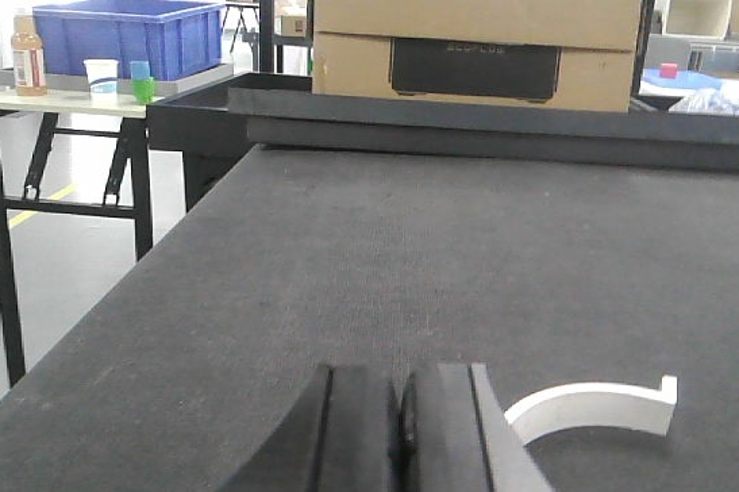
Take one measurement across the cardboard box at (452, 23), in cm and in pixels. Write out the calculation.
Physical span ≈ 45.6 cm
Edges: (314, 15), (638, 34)
Span in the image = √((638 − 314)² + (34 − 15)²) = 325 px
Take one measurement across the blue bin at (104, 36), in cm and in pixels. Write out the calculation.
Physical span ≈ 42.6 cm
Edges: (38, 33), (219, 42)
Span in the image = √((219 − 38)² + (42 − 33)²) = 181 px
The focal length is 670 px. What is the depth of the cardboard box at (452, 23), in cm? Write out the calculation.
Distance from the camera = focal length × physical span / span in the image = 670 × 45.6 / 325 = 94.0 cm
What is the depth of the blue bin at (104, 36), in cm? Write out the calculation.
Distance from the camera = focal length × physical span / span in the image = 670 × 42.6 / 181 = 157.7 cm
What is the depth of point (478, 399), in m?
0.100
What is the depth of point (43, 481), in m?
0.325
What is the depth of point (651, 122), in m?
0.938
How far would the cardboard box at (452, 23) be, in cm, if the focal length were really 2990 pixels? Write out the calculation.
Distance from the camera = focal length × physical span / span in the image = 2990 × 45.6 / 325 = 419.5 cm
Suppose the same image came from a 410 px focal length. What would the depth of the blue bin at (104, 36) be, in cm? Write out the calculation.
Distance from the camera = focal length × physical span / span in the image = 410 × 42.6 / 181 = 96.5 cm
